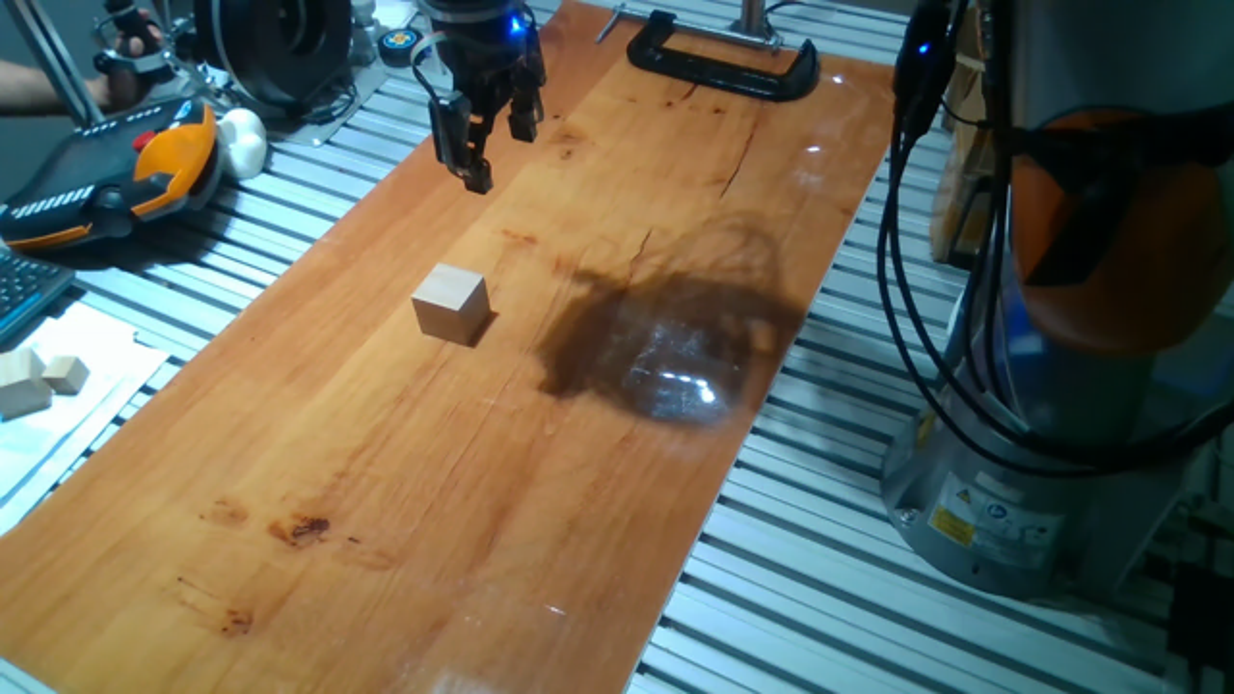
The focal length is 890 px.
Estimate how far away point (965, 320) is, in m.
0.721
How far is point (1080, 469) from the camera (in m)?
0.658
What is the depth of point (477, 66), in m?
0.730
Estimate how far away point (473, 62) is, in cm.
72.8
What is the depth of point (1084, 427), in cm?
64.9
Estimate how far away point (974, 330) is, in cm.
70.3
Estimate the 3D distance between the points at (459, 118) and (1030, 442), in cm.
51.7
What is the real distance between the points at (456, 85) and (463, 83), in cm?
0.9
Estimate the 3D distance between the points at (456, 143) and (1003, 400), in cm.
48.5
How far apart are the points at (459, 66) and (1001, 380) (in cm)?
49.8
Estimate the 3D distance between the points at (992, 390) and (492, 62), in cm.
47.5
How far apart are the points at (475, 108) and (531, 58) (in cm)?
9.4
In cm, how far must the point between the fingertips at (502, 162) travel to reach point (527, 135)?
4.3
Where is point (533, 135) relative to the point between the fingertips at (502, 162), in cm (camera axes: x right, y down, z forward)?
2.8, -3.0, 1.7
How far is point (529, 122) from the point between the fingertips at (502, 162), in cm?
4.8
